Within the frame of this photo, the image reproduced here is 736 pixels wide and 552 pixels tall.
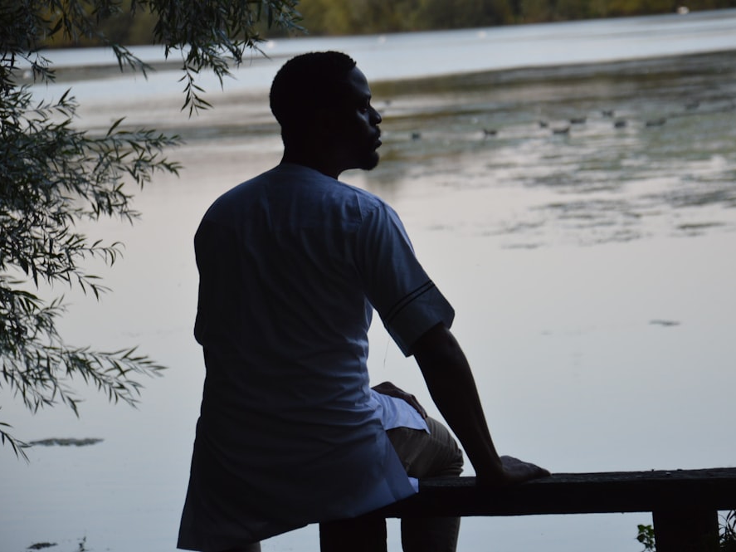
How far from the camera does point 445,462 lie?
427 centimetres

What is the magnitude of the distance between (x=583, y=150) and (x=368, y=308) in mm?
22204

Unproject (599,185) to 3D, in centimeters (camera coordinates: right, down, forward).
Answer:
(213, -83, 2106)

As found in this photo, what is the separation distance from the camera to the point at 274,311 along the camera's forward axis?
375 cm

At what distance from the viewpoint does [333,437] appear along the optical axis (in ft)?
12.3

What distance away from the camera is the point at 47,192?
8.02 m

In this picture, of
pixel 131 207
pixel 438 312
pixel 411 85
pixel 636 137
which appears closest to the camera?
pixel 438 312

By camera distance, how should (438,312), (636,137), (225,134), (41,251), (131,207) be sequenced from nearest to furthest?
1. (438,312)
2. (41,251)
3. (131,207)
4. (636,137)
5. (225,134)

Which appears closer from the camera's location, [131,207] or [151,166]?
[151,166]

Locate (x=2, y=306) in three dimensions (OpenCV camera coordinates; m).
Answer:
(-1.19, 0.10, 7.47)

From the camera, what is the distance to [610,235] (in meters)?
16.7

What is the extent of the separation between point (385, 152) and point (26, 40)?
70.9 ft

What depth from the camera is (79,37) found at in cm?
781

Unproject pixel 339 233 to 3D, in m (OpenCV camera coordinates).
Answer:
(-0.05, -0.07, 3.67)

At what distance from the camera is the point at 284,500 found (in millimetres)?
3780

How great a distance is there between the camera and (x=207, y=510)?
12.7 ft

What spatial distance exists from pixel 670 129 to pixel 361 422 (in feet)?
81.0

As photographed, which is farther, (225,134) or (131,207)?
(225,134)

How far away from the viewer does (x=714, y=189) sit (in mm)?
19697

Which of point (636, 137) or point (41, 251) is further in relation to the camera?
point (636, 137)

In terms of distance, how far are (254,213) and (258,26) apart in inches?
2633

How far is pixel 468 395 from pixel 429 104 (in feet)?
126

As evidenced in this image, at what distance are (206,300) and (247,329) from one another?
148mm
